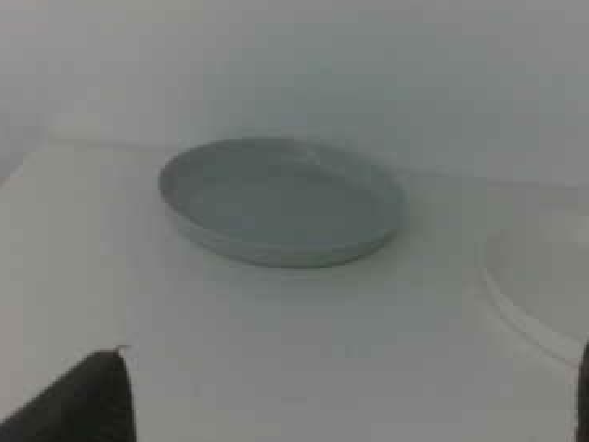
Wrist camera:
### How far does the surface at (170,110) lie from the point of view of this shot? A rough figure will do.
The surface at (170,110) has a depth from the camera of 63 centimeters.

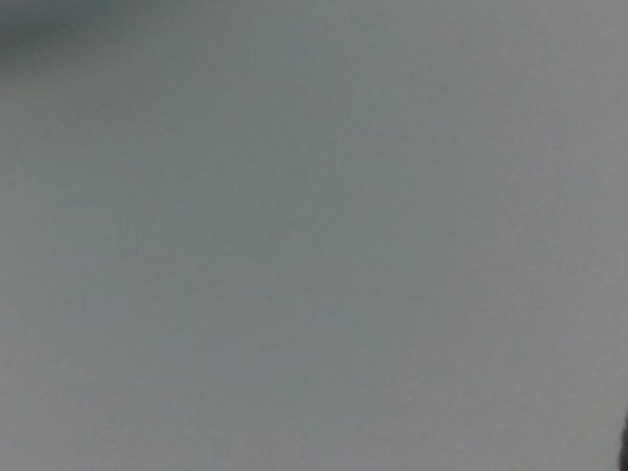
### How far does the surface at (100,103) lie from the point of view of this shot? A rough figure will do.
The surface at (100,103) has a depth from the camera of 28 centimeters.

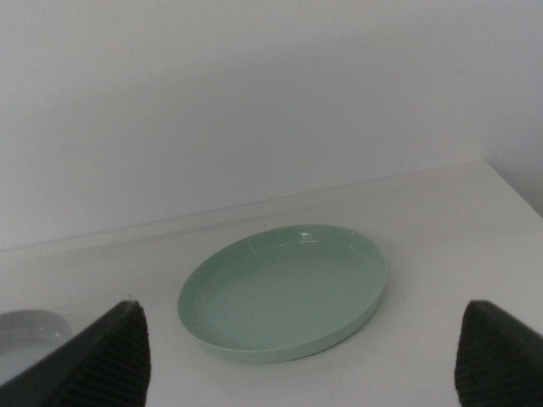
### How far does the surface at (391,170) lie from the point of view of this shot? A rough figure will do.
The surface at (391,170) has a depth from the camera of 63 centimeters.

